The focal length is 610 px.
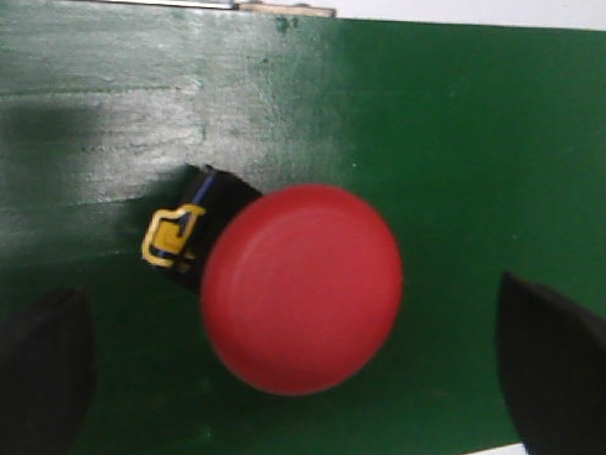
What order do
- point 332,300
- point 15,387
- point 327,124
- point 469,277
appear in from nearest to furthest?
point 15,387 < point 332,300 < point 327,124 < point 469,277

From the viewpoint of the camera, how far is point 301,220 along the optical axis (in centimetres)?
13.3

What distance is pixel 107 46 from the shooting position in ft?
0.534

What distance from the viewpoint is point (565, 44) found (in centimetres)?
21.3

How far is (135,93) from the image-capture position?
16.7 centimetres

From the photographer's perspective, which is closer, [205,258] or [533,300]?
[533,300]

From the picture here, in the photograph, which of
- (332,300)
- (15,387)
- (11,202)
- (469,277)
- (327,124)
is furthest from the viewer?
(469,277)

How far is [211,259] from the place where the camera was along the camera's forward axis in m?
0.134

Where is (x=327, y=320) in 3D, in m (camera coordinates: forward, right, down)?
(0.136, 0.005, 0.020)

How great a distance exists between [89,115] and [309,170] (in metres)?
0.066

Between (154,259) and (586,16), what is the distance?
256mm

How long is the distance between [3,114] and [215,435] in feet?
0.359

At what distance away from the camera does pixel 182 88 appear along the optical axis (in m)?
0.171

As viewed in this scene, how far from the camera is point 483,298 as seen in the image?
0.216 meters

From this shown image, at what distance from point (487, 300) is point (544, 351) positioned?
0.408 ft

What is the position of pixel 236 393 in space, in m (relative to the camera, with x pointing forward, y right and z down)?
(0.188, -0.020, 0.050)

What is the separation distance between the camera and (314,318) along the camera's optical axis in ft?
0.442

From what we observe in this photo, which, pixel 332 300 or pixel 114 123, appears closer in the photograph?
pixel 332 300

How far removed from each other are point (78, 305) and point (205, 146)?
0.085 meters

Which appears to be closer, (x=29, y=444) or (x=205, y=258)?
(x=29, y=444)

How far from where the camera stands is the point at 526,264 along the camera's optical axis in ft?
0.724

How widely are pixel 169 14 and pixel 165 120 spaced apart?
1.17 inches

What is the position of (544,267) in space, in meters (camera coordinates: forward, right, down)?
(0.224, 0.087, 0.014)
